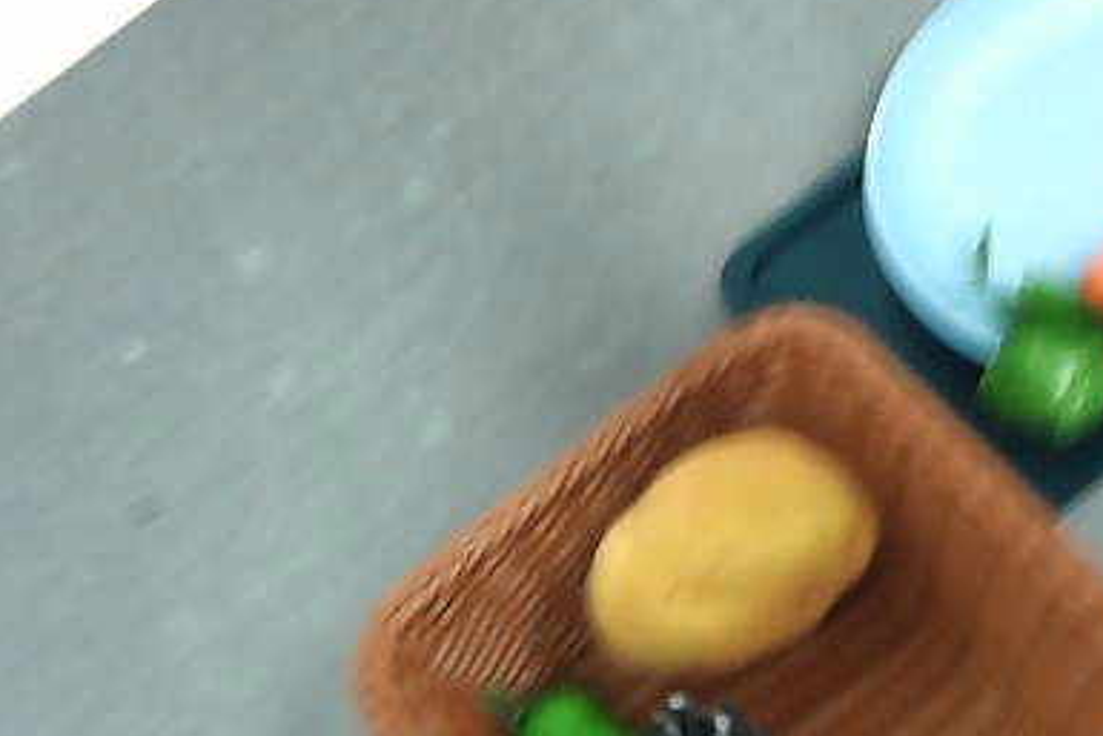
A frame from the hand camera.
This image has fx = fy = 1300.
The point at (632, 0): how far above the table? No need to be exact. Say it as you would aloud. zero centimetres
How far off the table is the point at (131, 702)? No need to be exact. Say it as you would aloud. zero centimetres
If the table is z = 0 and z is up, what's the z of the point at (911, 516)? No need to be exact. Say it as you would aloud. four centimetres
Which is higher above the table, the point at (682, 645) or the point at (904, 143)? the point at (682, 645)
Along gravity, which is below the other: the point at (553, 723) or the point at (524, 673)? the point at (524, 673)
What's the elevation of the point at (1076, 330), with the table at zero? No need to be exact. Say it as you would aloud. four centimetres
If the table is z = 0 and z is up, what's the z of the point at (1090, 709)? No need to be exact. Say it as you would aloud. four centimetres
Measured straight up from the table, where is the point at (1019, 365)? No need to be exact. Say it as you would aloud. three centimetres
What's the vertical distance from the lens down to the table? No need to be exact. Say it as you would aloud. forty-one centimetres
